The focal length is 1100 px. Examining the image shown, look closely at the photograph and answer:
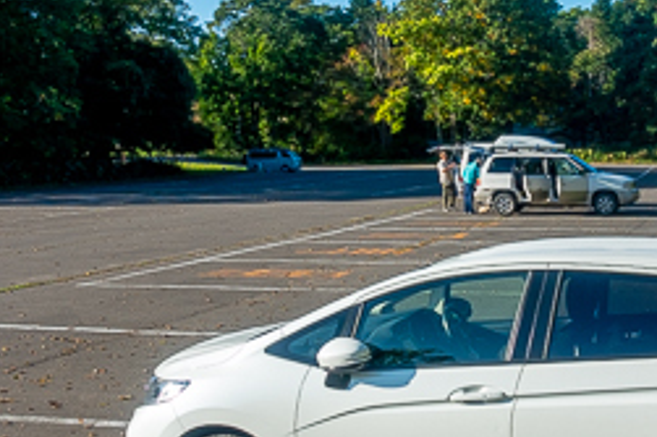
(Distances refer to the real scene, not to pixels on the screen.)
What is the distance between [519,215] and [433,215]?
231 cm

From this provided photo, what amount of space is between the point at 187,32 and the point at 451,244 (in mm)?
46531

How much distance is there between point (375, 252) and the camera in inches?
769

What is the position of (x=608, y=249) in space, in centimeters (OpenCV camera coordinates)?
(134, 15, 519)

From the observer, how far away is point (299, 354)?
17.7ft

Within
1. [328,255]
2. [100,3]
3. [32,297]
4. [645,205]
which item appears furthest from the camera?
[100,3]

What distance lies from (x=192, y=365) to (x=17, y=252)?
15.8 meters

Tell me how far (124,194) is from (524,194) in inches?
759

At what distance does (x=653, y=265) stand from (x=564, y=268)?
15.9 inches

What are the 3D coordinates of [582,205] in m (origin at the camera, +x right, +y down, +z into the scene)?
(6.85, -0.36, 29.30)

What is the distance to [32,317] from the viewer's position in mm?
12827

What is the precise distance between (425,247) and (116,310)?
27.5ft

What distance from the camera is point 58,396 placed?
892 centimetres

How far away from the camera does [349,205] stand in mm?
33339

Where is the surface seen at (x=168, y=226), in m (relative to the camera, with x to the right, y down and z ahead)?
(-3.80, 0.16, 26.54)

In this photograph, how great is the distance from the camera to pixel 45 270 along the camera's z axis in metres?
17.6

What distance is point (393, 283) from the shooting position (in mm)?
5372

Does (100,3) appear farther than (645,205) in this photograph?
Yes

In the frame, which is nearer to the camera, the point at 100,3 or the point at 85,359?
the point at 85,359

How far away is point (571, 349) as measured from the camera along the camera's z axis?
192 inches

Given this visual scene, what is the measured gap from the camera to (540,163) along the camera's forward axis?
1136 inches

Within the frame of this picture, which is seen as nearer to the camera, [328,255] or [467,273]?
[467,273]

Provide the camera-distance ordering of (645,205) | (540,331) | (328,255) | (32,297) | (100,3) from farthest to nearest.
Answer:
(100,3) > (645,205) > (328,255) > (32,297) > (540,331)
